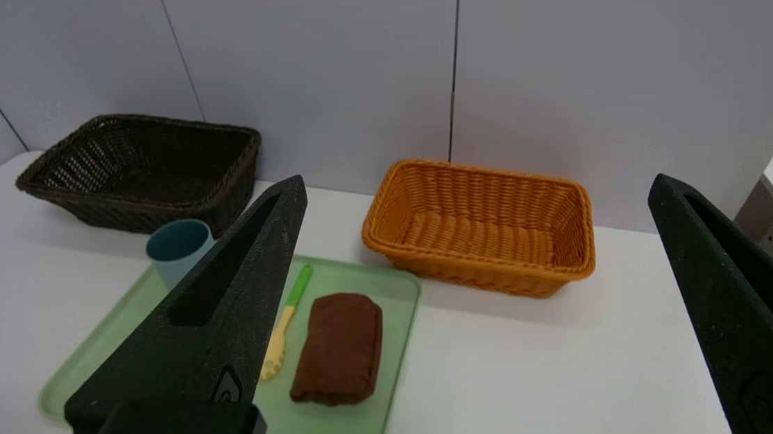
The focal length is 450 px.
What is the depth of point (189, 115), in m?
0.724
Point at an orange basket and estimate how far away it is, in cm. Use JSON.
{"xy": [479, 225], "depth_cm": 69.6}
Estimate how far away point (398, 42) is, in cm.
57.5
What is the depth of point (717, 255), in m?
0.089
